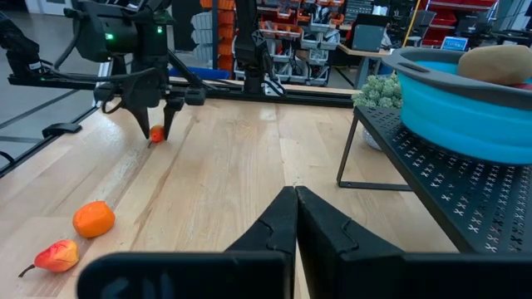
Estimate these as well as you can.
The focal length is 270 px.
Question: How far apart sideways are the gripper tips and the blue bowl seen at 470,115, and in what direction? I need it in cm.
Answer: 16 centimeters right, more or less.

Question: would 6.8 centimeters of forward travel leave the gripper short of the blue bowl seen at 470,115
(Y/N)
Answer: Y

